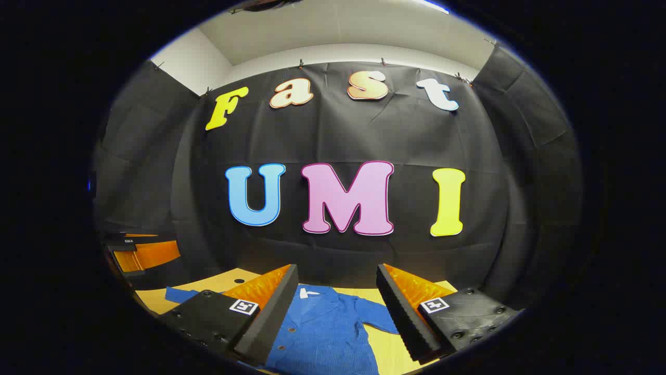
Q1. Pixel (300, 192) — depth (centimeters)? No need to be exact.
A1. The depth is 66cm.

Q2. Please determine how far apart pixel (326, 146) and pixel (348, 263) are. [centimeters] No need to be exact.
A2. That's roughly 56cm.

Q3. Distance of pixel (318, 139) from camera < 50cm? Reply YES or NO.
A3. NO.

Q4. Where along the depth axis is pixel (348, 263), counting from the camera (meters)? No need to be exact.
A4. I'd estimate 0.63m.

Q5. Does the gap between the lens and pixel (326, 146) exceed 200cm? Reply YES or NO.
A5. NO.

